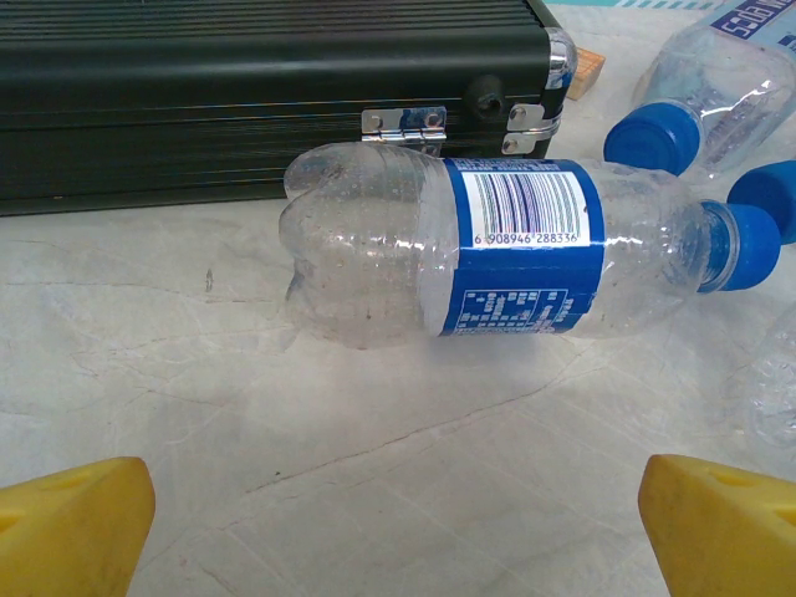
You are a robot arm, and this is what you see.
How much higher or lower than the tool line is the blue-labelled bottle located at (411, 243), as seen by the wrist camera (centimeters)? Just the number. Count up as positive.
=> 2.9
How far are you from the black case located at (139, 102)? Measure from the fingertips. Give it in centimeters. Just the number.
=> 14.6
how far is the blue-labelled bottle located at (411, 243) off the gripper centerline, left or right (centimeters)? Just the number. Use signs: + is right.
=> 0.5
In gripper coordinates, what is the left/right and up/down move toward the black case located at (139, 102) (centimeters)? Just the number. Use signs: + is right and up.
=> -8.3, 6.1
